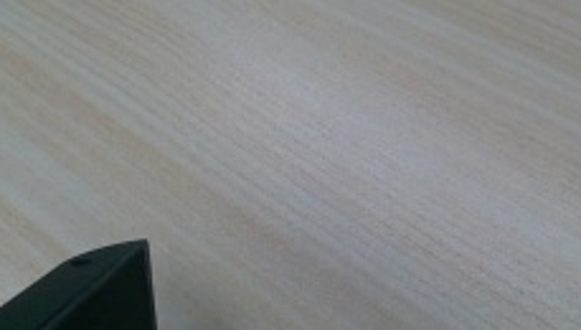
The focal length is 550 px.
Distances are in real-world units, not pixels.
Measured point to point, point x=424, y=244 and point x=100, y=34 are 10 cm apart.
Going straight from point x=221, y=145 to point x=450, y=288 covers 6 cm.
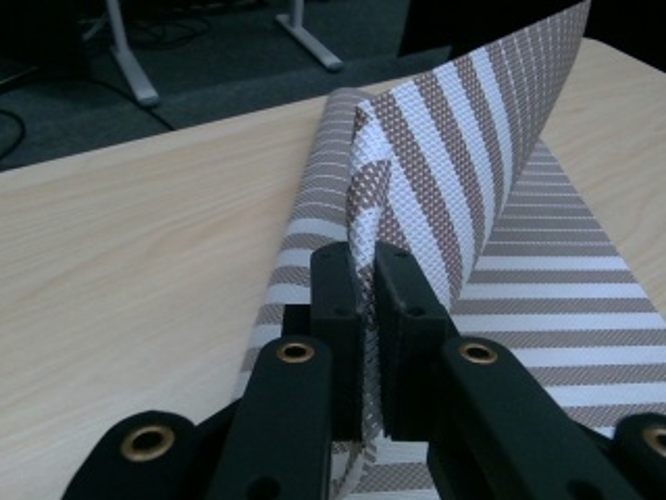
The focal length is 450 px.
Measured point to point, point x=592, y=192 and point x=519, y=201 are 7 cm apart.
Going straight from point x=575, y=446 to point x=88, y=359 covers 23 cm.
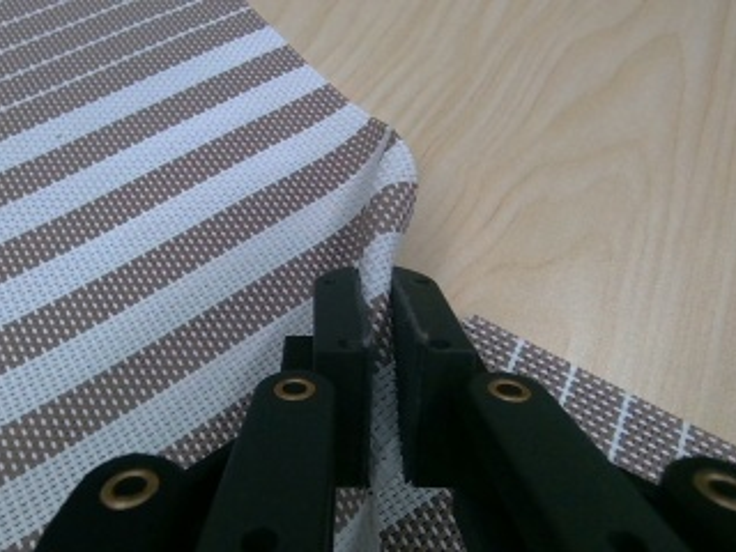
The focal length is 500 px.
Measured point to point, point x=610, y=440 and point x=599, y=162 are 8 cm apart.
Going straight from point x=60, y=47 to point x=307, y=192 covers 11 cm.
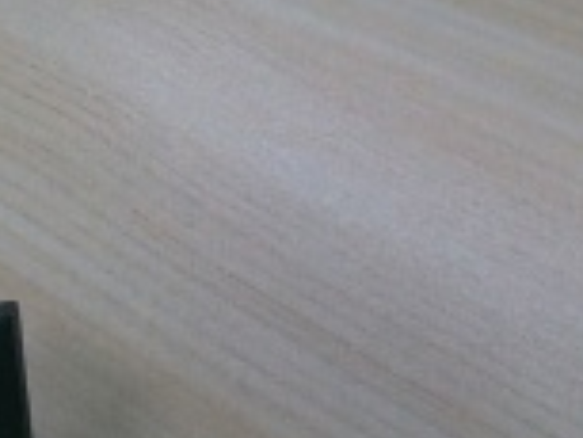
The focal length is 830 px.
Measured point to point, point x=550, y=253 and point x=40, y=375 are 7 cm apart.
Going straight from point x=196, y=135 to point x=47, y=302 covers 3 cm.
